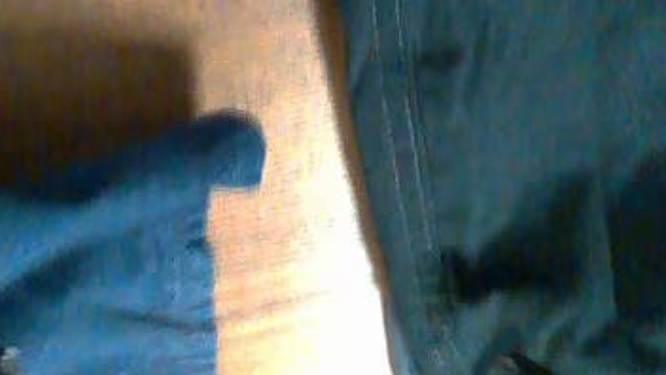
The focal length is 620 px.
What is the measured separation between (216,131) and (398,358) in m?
0.112

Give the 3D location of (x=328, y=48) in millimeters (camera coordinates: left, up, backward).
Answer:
(2, 41, -180)

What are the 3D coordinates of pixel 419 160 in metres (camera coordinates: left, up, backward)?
(-0.024, 0.008, -0.181)

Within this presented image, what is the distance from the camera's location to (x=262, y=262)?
0.208 m

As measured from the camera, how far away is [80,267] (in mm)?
188

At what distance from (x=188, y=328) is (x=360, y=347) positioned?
0.064 meters

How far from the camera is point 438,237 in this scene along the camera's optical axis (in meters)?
0.194

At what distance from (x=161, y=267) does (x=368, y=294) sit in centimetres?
7.3

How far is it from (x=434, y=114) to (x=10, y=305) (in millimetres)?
145

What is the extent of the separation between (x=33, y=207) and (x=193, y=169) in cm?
4.8

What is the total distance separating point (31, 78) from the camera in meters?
0.168

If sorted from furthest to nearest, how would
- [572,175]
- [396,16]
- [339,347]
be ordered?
[339,347], [572,175], [396,16]

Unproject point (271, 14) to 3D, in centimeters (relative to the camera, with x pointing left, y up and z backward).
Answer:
(1.8, 5.0, -17.3)

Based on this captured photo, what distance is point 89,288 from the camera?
0.192 m

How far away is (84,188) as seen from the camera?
0.570 feet

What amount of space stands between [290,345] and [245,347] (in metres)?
0.016

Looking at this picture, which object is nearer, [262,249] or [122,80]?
[122,80]

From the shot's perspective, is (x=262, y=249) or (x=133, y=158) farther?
(x=262, y=249)

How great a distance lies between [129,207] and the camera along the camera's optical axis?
0.586 ft

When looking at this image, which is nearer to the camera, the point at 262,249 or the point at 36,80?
the point at 36,80

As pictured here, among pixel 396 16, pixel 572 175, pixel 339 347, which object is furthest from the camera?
pixel 339 347

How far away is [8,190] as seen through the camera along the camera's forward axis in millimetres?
172

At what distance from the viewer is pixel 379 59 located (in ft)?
0.548
